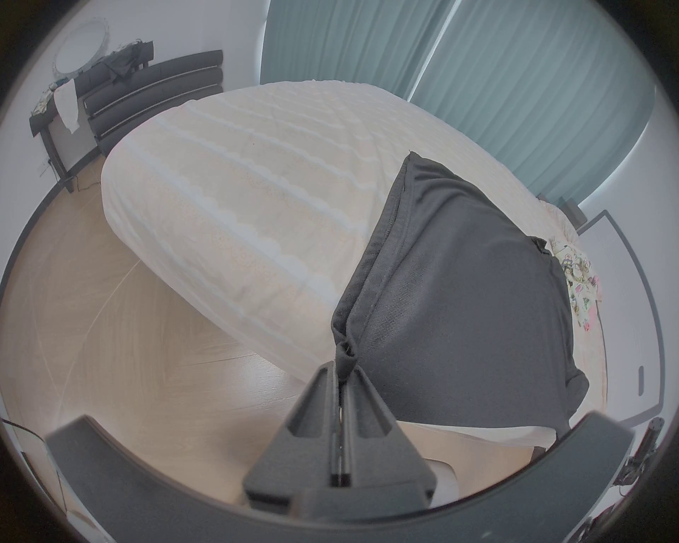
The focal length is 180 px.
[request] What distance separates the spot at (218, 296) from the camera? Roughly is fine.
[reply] 17 centimetres.
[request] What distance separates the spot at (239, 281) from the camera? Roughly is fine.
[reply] 15 centimetres.
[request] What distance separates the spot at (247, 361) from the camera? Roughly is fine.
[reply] 46 centimetres.
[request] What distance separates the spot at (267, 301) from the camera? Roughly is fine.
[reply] 15 centimetres.
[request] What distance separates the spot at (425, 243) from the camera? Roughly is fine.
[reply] 20 centimetres.
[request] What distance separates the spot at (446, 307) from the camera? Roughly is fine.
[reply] 17 centimetres.
